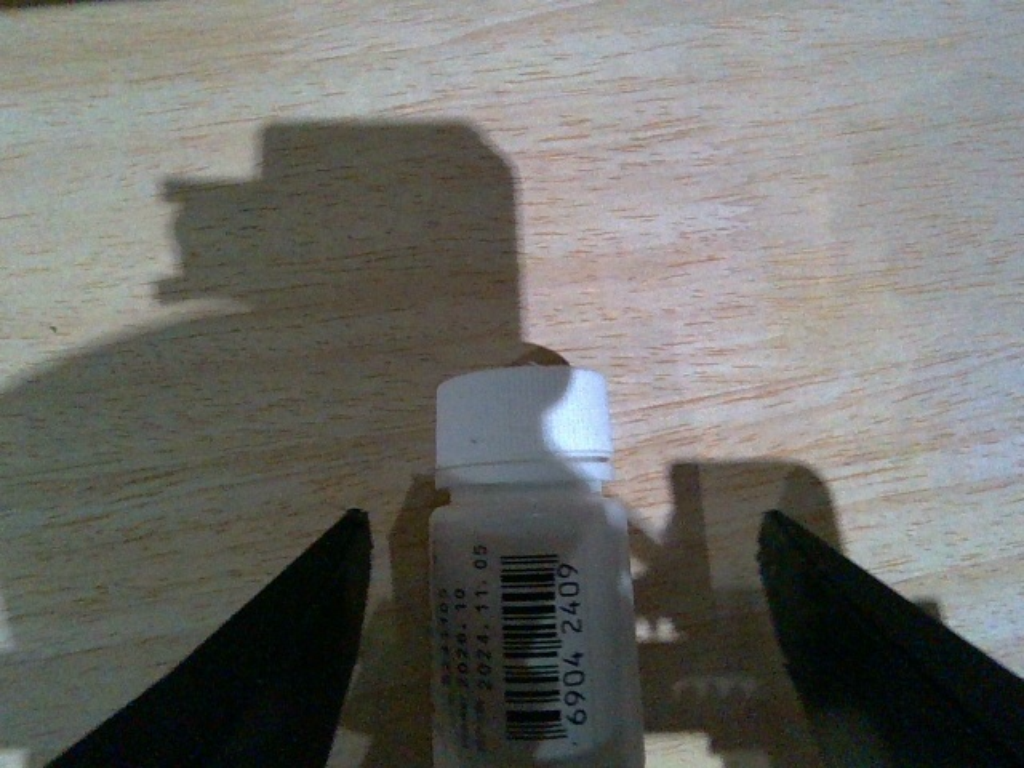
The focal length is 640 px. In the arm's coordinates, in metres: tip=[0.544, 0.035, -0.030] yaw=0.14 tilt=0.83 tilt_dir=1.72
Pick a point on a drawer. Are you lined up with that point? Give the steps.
Drawer: pixel (720, 210)
Spot straight below the gripper: (562, 534)
Gap right in the picture ≈ 0.032 m
Gap up in the picture ≈ 0.063 m
Picture right, in the arm's axes = (cos(yaw), sin(yaw)) = (cos(0.14), sin(0.14)) = (0.990, 0.140)
Picture up, in the arm's axes = (-sin(yaw), cos(yaw)) = (-0.140, 0.990)
Move = gap right × picture right + gap up × picture up = 0.032 × (0.990, 0.140) + 0.063 × (-0.140, 0.990) = (0.023, 0.067) m
Target = tip + move = (0.544, 0.035) + (0.023, 0.067) = (0.567, 0.102) m
Length of the move = √(0.023² + 0.067²) = 0.071 m
Lined up (within 0.02 m)? 0.071 ≥ 0.02, so no
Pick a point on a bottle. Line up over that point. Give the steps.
Bottle: pixel (528, 626)
Spot straight below the gripper: (562, 534)
Gap right in the picture ≈ -0.006 m
Gap up in the picture ≈ -0.013 m
Picture right, in the arm's axes = (cos(yaw), sin(yaw)) = (cos(0.14), sin(0.14)) = (0.990, 0.140)
Picture up, in the arm's axes = (-sin(yaw), cos(yaw)) = (-0.140, 0.990)
Move = gap right × picture right + gap up × picture up = -0.006 × (0.990, 0.140) + (-0.013) × (-0.140, 0.990) = (-0.004, -0.014) m
Target = tip + move = (0.544, 0.035) + (-0.004, -0.014) = (0.540, 0.021) m
Length of the move = √((-0.004)² + (-0.014)²) = 0.015 m
Already lined up (within 0.02 m)? 0.015 < 0.02, so yes
